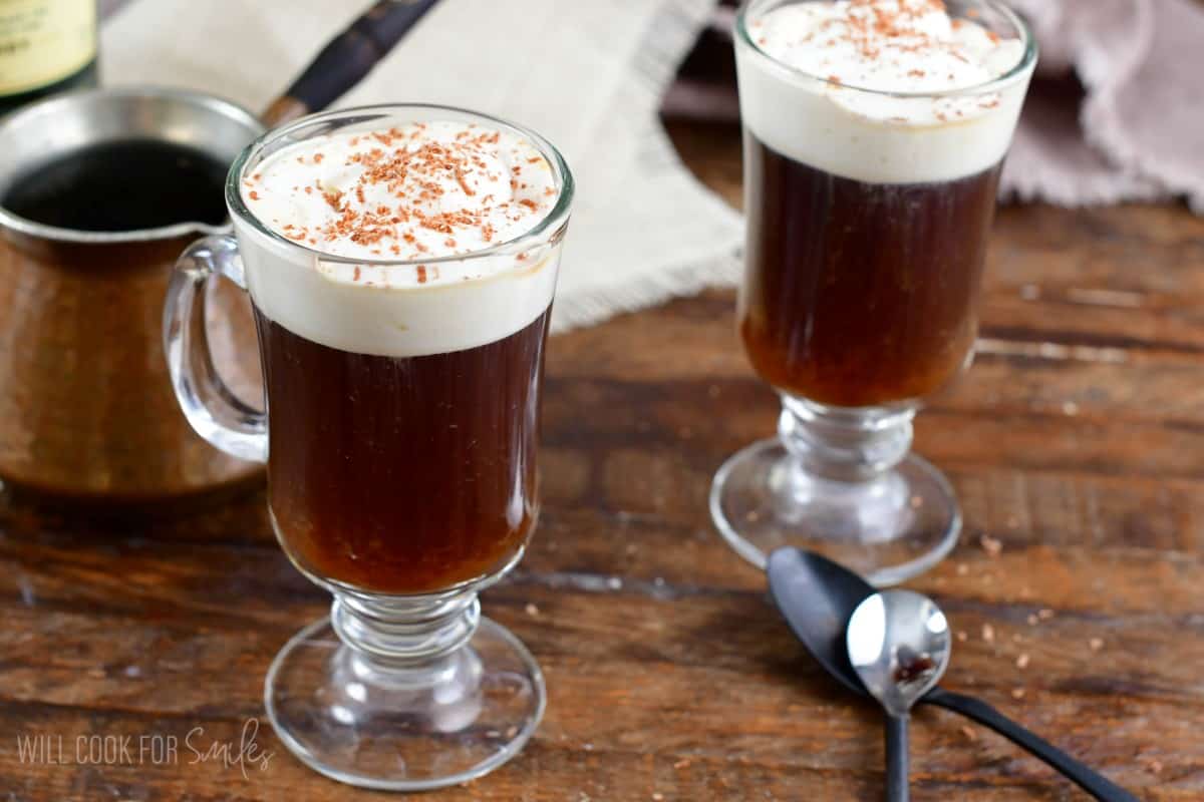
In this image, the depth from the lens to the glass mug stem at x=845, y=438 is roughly 25.6 in.
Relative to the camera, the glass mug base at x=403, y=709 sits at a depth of 22.7 in.
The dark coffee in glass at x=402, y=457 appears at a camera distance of 20.5 in.
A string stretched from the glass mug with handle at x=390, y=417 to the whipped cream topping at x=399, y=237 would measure 1.6 in.
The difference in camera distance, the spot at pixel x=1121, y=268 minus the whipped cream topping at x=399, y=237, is 10.4 in.
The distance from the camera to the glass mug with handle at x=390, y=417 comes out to 20.2 in.
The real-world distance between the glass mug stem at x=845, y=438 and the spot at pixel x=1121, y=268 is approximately 6.4 in.
